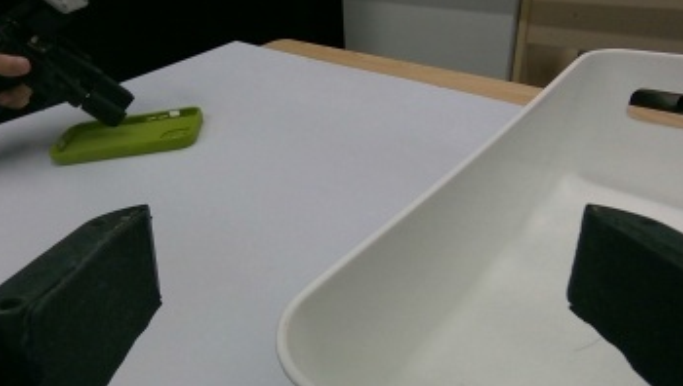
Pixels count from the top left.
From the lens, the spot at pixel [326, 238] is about 0.29 metres away.
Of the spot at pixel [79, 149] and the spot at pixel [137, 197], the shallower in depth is the spot at pixel [137, 197].
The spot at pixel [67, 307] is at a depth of 0.06 metres.
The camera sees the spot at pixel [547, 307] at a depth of 0.23 metres.
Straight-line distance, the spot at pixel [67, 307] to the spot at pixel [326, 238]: 0.24 metres.
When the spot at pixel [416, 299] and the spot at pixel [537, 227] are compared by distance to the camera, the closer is the spot at pixel [416, 299].
